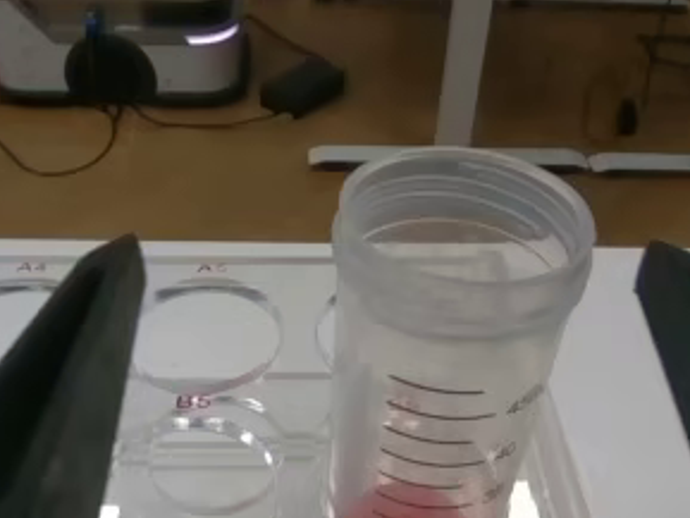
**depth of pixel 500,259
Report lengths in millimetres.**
Approx. 87 mm

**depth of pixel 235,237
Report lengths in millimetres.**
Approx. 1433 mm

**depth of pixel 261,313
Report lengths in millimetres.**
Approx. 154 mm

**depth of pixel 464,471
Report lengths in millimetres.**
Approx. 98 mm

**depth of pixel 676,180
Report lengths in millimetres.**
Approx. 1651 mm

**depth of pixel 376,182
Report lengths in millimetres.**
Approx. 90 mm

